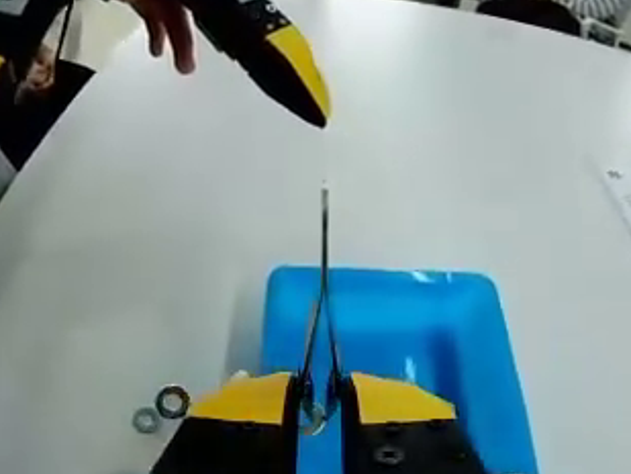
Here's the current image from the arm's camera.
What's the 3D distance the surface at (84,287) to the surface at (425,329)?
Answer: 21.8 cm.
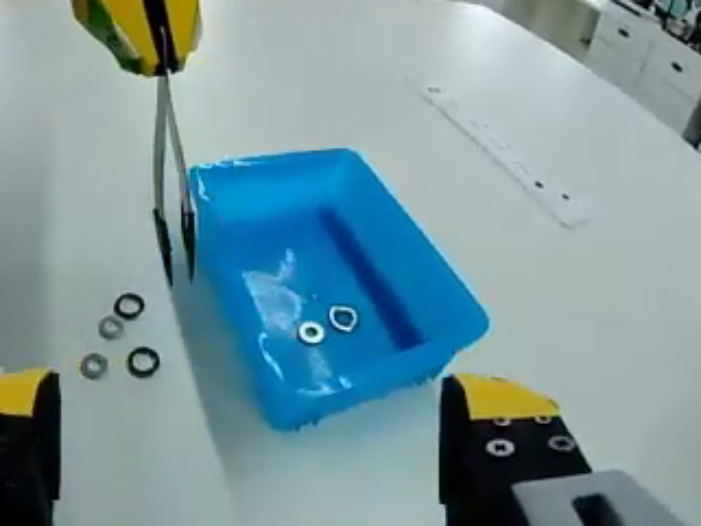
What's the 3D distance the surface at (512,450) to the surface at (304,25)?
Answer: 68.7 cm.
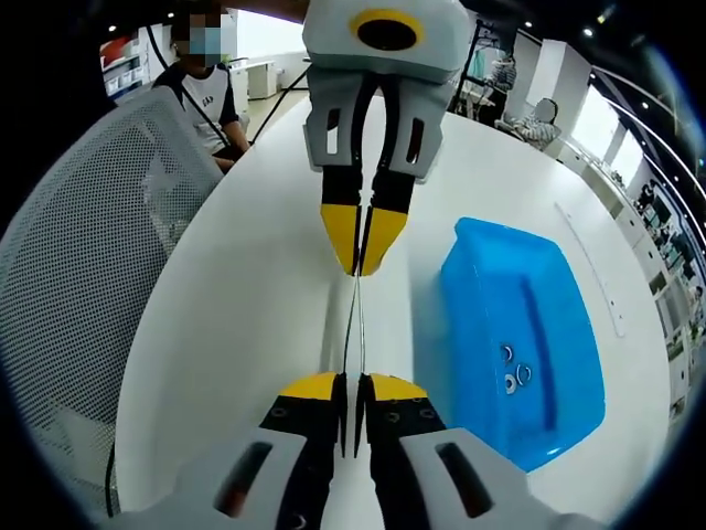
What's the 3D distance the surface at (473,283) to the surface at (375,308)?
Answer: 6.9 cm.
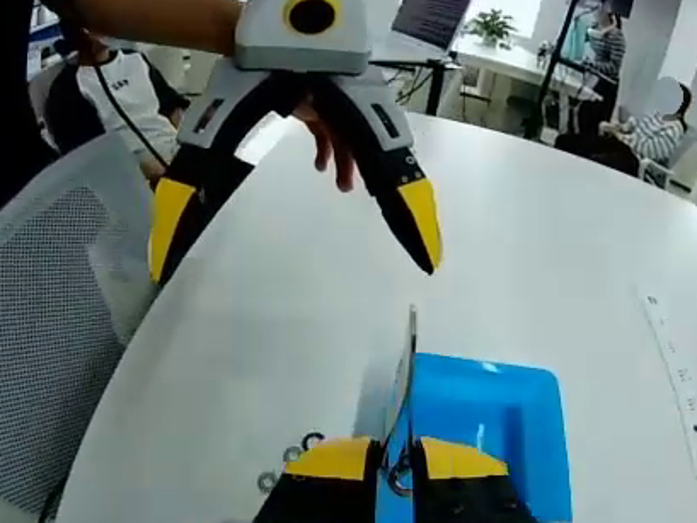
What's the 3D distance the surface at (534,178) to the surface at (190,195)?
Answer: 59.8 cm.
